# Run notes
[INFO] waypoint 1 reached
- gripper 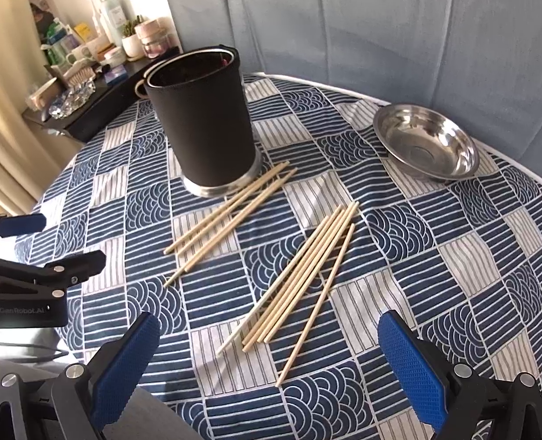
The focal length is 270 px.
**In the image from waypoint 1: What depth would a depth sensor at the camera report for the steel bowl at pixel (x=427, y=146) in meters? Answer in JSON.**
{"answer_m": 0.368}

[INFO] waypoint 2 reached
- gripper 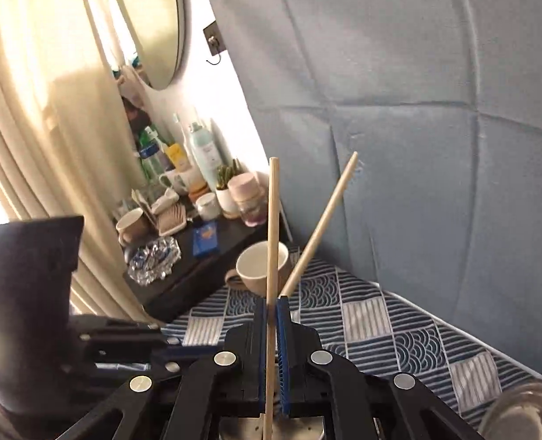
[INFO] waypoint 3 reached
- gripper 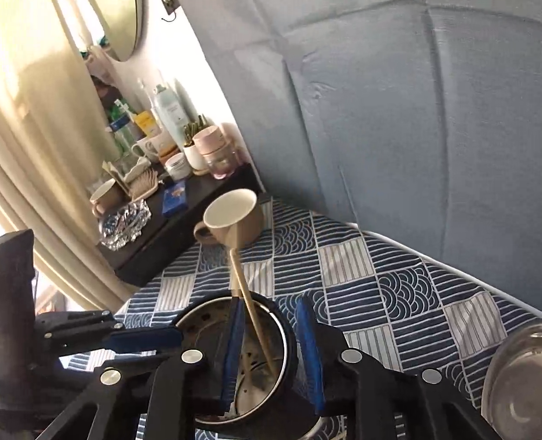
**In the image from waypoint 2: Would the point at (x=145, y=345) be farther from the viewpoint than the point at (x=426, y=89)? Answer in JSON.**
{"answer": false}

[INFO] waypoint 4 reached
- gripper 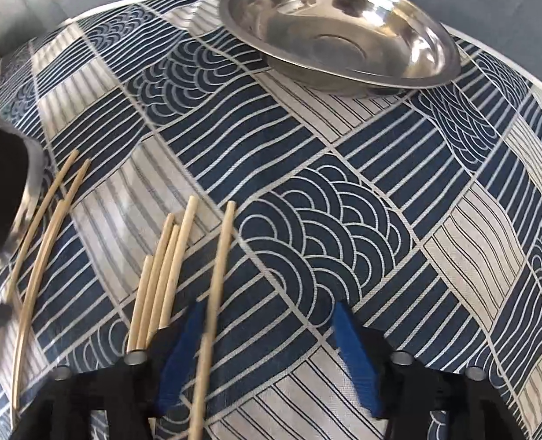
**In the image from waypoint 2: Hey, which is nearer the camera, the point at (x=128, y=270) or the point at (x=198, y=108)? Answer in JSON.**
{"answer": "point at (x=128, y=270)"}

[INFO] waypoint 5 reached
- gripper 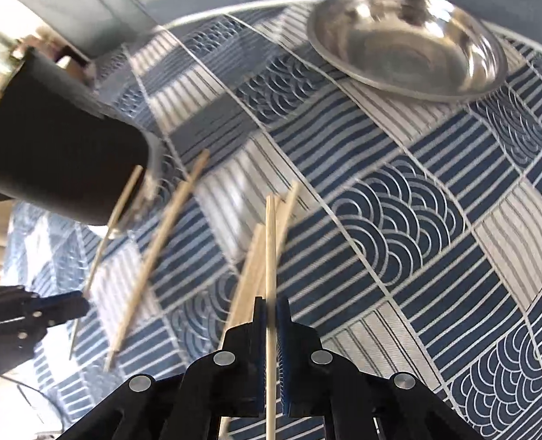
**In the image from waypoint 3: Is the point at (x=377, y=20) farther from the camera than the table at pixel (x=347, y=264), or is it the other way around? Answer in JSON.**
{"answer": "table at pixel (x=347, y=264)"}

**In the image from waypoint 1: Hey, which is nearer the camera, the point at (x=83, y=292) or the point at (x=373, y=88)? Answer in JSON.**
{"answer": "point at (x=83, y=292)"}

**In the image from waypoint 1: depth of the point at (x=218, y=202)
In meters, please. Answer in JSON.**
{"answer_m": 0.345}

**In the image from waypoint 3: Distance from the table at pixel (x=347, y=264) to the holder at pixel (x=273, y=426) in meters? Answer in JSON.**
{"answer_m": 0.267}

